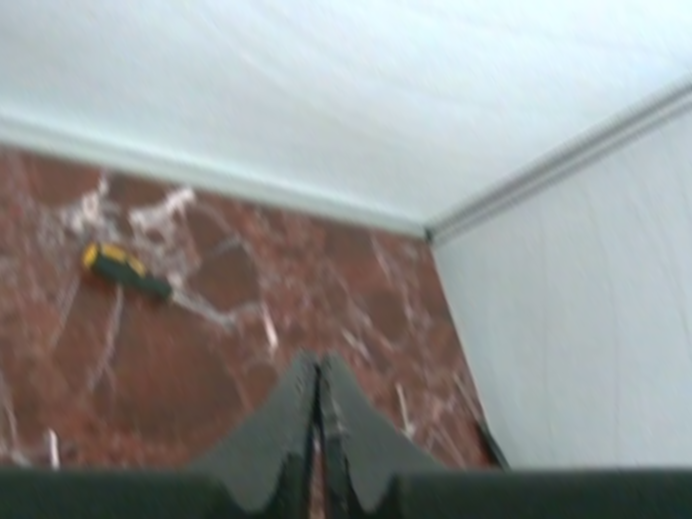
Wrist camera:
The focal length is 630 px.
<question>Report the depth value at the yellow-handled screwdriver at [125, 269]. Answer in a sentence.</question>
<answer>The range from the camera to the yellow-handled screwdriver at [125, 269] is 512 millimetres.</answer>
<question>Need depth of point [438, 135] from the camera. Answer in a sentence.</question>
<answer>Point [438, 135] sits 743 millimetres from the camera.</answer>
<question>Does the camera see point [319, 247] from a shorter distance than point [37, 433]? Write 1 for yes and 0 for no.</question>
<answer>0</answer>
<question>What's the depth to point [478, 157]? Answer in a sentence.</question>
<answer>In this image, the depth of point [478, 157] is roughly 829 millimetres.</answer>
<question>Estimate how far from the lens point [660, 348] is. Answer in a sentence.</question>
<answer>The distance between the lens and point [660, 348] is 794 millimetres.</answer>
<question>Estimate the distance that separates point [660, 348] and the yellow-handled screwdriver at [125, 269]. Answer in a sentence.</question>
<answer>The actual distance between point [660, 348] and the yellow-handled screwdriver at [125, 269] is close to 650 millimetres.</answer>
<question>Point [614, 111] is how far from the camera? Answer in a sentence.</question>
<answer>Relative to the camera, point [614, 111] sits at a depth of 815 millimetres.</answer>
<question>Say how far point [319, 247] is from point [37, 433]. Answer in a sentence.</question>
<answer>Point [37, 433] lies at a distance from point [319, 247] of about 403 millimetres.</answer>
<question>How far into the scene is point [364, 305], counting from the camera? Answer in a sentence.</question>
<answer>Point [364, 305] appears at a camera distance of 771 millimetres.</answer>
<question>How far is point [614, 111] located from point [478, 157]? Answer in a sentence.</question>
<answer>The straight-line distance between point [614, 111] and point [478, 157] is 179 millimetres.</answer>
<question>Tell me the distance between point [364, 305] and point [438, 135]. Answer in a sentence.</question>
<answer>Point [364, 305] and point [438, 135] are 220 millimetres apart.</answer>
